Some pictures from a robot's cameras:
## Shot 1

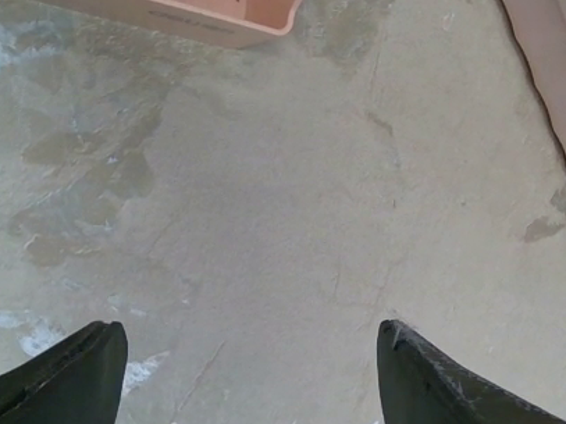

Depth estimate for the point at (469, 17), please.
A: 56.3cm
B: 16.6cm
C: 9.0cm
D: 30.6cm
D
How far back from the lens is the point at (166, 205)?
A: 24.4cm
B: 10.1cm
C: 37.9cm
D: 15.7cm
A
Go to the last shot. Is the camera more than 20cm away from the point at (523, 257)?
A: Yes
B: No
A
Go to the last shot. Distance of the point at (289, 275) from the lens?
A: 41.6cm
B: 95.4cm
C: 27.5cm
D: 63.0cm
C
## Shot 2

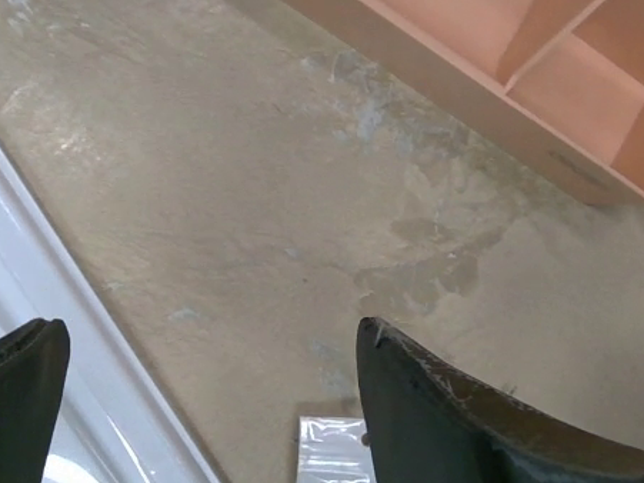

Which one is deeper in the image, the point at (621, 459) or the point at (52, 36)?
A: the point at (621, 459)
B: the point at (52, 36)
B
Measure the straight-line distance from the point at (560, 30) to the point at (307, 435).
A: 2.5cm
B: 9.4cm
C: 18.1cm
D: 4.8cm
C
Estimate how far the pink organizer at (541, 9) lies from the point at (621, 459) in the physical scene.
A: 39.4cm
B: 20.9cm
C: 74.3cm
B
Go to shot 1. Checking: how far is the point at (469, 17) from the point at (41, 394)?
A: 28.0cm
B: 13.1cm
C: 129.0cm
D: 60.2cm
A
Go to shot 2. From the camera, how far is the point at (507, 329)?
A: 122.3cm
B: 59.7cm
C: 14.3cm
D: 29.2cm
D
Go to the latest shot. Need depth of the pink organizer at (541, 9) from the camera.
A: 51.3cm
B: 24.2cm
B
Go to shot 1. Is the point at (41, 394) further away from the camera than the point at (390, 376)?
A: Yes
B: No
B
